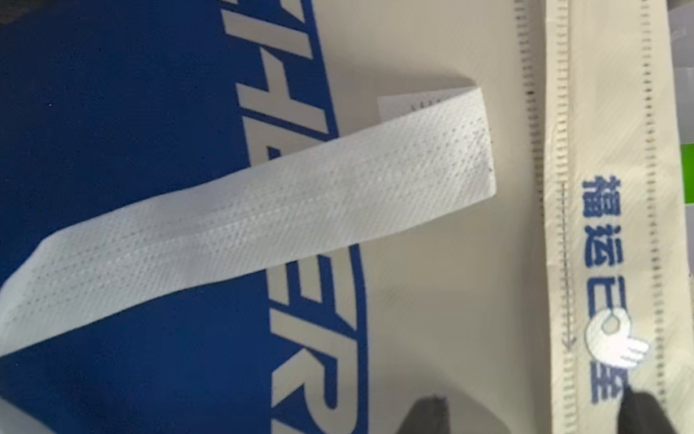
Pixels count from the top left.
Operator: Tell me the distance from the camera to point column 137, row 280.
a) 7.0 in b) 3.3 in
Robot: a
Operator: Give me the range from the camera to point column 88, row 135.
a) 15.0 in b) 7.9 in
Robot: b
Operator: Is point column 496, row 151 in excess of 8 in from the lens?
a) Yes b) No
Robot: b
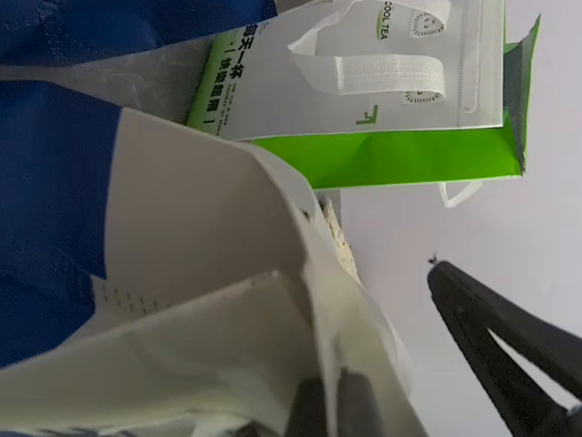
Operator: Tell me the distance from the camera to point column 483, row 231.
a) 28.1 in b) 7.6 in c) 14.6 in
Robot: a
Operator: Give me the range from the camera to point column 480, row 361.
a) 5.8 in b) 2.8 in
Robot: a
Operator: Is point column 322, row 176 in excess of 30 in from the lens?
a) Yes b) No
Robot: b
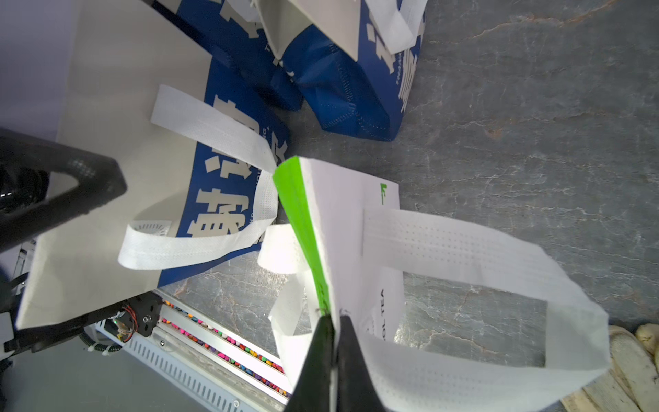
Operator: Tell me the distance from the camera to point column 101, row 239.
a) 3.3 in b) 6.0 in
Robot: b
Operator: Give me the range from the camera to point column 267, row 86.
a) 12.2 in b) 7.6 in
Robot: a
Operator: Is point column 428, row 297 in excess of 7.6 in from the lens?
a) Yes b) No
Robot: a
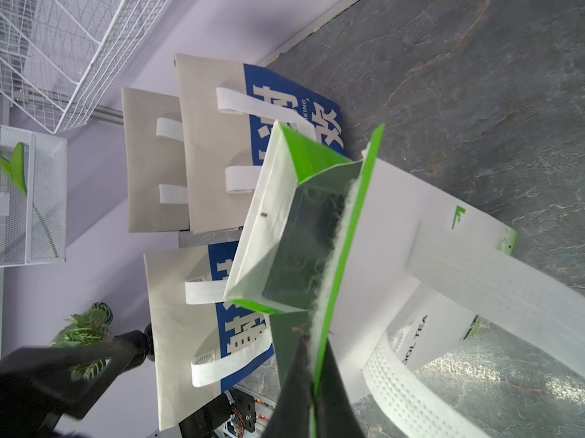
Operator: Tell me the distance from the camera to point column 344, row 45.
a) 36.9 in b) 11.6 in c) 25.1 in d) 17.0 in
Robot: d
Operator: Give me the range from the camera to point column 60, row 304.
a) 16.0 in b) 72.5 in c) 43.8 in d) 26.5 in
Robot: d
Operator: Is point column 71, row 390 in excess of 5.5 in from the lens?
a) Yes b) No
Robot: a
